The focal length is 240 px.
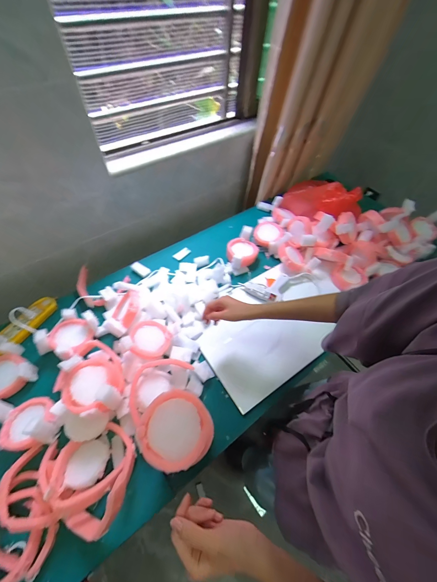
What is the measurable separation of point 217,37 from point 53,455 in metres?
1.154

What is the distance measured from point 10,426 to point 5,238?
18.39 inches

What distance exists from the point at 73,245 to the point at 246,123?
2.394ft

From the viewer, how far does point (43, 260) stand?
0.751 meters

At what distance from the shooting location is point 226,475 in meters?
1.079

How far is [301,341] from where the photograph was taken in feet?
2.163

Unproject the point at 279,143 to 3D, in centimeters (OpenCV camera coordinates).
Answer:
(20.6, -50.4, 81.4)

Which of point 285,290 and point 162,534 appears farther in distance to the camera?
point 162,534

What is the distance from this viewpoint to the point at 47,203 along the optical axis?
65.0 centimetres

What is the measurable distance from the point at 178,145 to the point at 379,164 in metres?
1.160

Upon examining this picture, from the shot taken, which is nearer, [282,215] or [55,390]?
[55,390]

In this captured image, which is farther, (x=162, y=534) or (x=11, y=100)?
(x=162, y=534)

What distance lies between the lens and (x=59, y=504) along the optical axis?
0.415 metres

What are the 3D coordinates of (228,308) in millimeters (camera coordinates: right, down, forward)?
(21, 38, 508)

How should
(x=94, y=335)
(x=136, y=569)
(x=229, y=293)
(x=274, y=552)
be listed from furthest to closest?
1. (x=136, y=569)
2. (x=229, y=293)
3. (x=94, y=335)
4. (x=274, y=552)

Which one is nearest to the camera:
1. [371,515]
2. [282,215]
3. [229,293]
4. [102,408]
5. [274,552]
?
[371,515]

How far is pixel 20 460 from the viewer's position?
478 mm

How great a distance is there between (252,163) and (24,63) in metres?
0.696

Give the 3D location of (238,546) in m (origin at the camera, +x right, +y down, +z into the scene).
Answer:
(0.022, 0.280, 0.262)

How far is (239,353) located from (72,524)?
1.525ft

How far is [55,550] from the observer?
43.7cm

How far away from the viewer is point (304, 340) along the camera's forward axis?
2.160ft

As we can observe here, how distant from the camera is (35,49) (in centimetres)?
42.5
